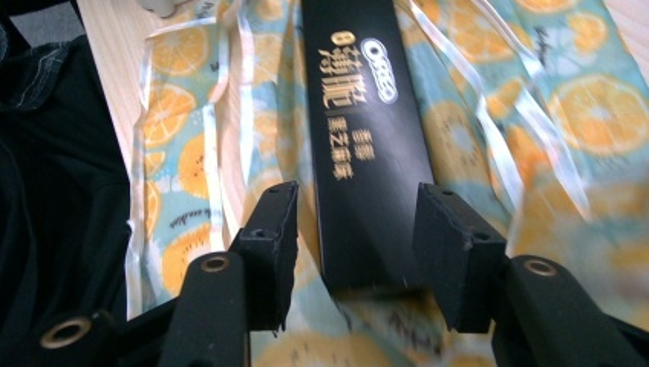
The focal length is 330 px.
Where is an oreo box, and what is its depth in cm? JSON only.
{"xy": [368, 146], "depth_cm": 15.9}
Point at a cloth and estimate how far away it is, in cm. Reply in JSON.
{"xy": [63, 179], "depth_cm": 27.6}
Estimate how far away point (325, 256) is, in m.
0.14
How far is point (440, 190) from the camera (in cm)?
9.3
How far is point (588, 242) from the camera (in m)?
0.17
